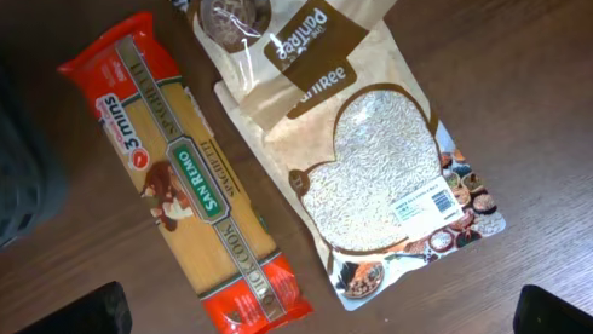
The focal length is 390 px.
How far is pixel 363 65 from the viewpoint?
332 mm

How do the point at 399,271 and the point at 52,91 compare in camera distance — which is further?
the point at 52,91

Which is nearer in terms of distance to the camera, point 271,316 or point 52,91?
point 271,316

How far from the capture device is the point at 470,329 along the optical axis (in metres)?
0.339

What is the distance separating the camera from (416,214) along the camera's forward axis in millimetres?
322

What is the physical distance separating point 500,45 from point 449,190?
0.434 ft

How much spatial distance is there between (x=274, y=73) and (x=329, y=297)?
0.207 m

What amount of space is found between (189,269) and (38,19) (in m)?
0.291

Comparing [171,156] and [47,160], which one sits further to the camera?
[47,160]

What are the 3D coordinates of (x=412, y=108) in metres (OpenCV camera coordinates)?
(0.099, -0.050, 0.328)

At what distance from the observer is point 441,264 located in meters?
0.341

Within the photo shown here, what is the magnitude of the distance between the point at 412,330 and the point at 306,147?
191 millimetres

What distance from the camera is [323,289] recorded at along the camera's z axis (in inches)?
14.28

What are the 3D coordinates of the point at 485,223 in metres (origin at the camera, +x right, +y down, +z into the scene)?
(0.158, 0.047, 0.317)

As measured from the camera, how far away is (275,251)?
35.7cm

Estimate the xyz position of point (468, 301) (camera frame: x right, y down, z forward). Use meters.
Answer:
(0.153, 0.119, 0.338)

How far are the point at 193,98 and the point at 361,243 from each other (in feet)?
0.658

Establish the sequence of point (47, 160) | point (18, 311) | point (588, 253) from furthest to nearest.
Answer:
point (18, 311) > point (47, 160) > point (588, 253)

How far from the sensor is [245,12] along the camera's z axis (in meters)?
0.319

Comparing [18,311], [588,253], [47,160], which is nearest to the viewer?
[588,253]

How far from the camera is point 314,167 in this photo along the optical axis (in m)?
0.336

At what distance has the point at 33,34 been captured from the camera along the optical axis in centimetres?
40.5

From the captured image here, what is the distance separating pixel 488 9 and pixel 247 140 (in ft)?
0.781
